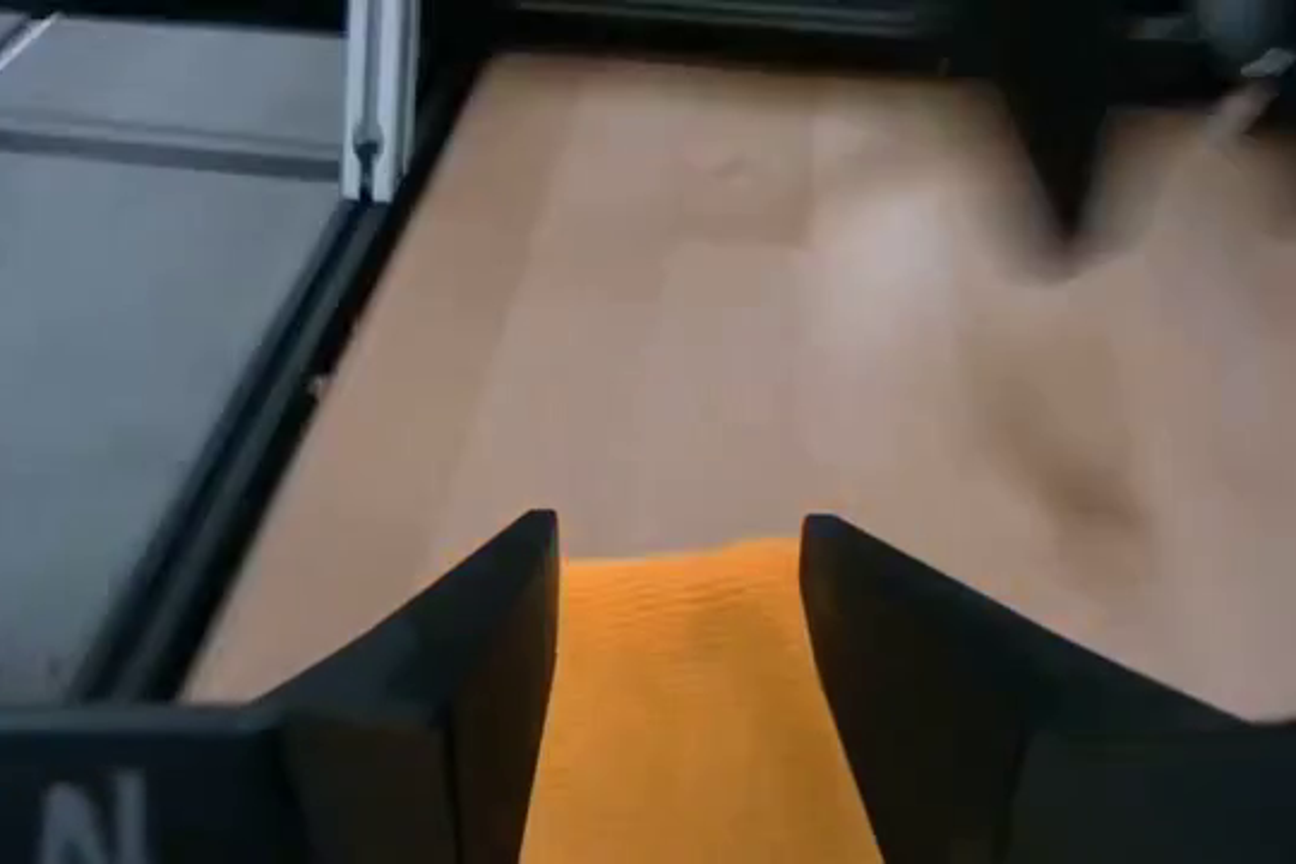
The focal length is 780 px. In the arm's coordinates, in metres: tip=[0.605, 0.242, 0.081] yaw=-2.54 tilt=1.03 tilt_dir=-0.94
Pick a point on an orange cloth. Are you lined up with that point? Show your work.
Orange cloth: pixel (694, 776)
Where the gripper would land if lowered straight down: (674, 716)
Error right in the image ≈ 0.003 m
Error up in the image ≈ -0.011 m
Image right, in the arm's axes = (cos(yaw), sin(yaw)) = (cos(-2.54), sin(-2.54)) = (-0.824, -0.566)
Image up, in the arm's axes = (-sin(yaw), cos(yaw)) = (0.566, -0.824)
Move = error right · image right + error up · image up = 0.003 · (-0.824, -0.566) + (-0.011) · (0.566, -0.824) = (-0.009, 0.007) m
Target = tip + move = (0.605, 0.242) + (-0.009, 0.007) = (0.596, 0.249) m
Length of the move = √((-0.009)² + 0.007²) = 0.011 m
Lined up (within 0.02 m)? 0.011 < 0.02, so yes
